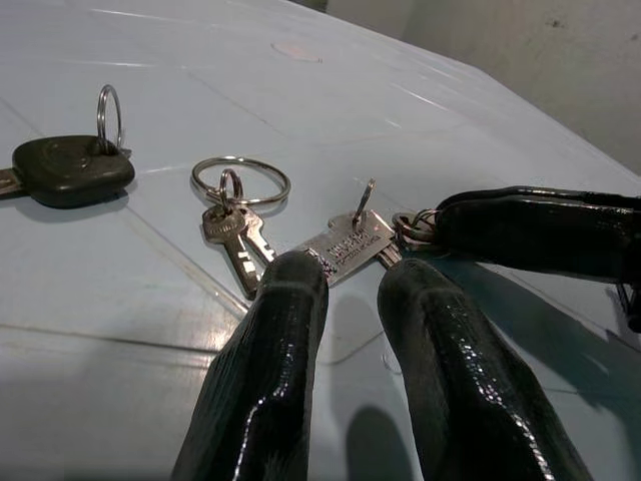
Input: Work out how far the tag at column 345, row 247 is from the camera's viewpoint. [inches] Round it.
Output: That's 6 in.
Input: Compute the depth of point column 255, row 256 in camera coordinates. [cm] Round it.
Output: It's about 14 cm away.
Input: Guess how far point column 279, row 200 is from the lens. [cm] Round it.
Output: That's 17 cm.
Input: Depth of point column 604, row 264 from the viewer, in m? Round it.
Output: 0.13 m or so.
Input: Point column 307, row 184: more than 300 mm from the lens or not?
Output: no
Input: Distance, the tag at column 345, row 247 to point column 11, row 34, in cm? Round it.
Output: Roughly 22 cm.
